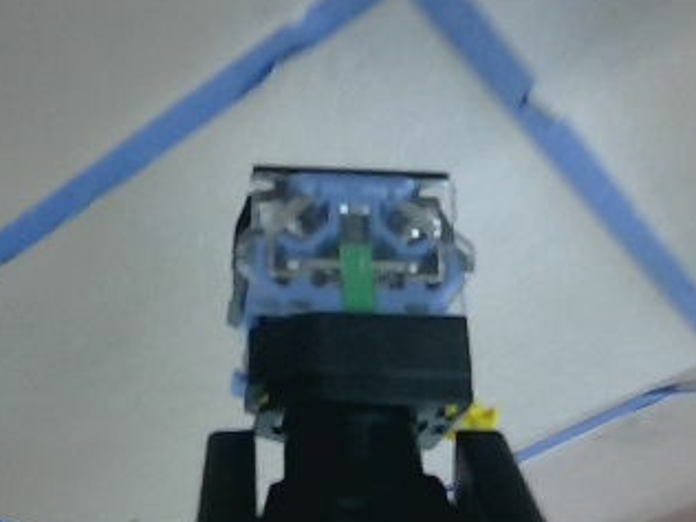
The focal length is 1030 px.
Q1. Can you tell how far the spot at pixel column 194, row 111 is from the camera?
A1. About 8.9 inches.

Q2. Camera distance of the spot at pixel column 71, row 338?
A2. About 11.1 inches.

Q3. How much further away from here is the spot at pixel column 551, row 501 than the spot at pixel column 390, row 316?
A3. About 12.1 inches.

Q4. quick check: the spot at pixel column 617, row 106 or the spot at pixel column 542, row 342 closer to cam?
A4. The spot at pixel column 617, row 106.

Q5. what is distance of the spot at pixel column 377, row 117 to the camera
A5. About 9.5 inches.

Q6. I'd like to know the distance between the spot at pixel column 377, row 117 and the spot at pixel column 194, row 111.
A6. About 1.7 inches.

